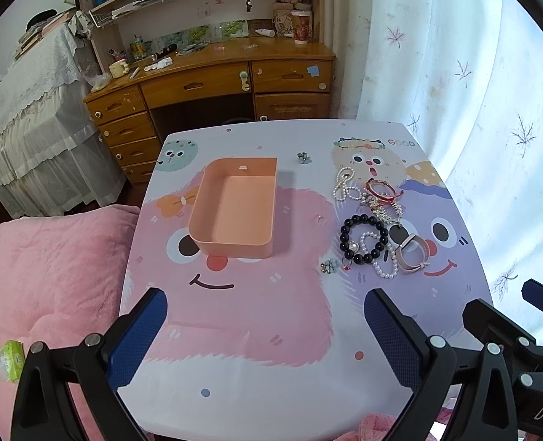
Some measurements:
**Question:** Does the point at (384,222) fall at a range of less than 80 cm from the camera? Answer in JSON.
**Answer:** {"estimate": true}

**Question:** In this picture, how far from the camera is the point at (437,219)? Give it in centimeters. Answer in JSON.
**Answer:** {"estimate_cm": 38.1}

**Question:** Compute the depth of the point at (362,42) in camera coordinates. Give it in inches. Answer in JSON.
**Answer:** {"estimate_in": 20.9}

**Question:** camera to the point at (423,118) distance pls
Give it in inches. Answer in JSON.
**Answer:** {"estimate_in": 18.0}

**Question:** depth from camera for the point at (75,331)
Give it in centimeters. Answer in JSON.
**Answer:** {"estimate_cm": 38.9}

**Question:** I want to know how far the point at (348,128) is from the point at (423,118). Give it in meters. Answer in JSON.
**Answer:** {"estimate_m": 0.207}

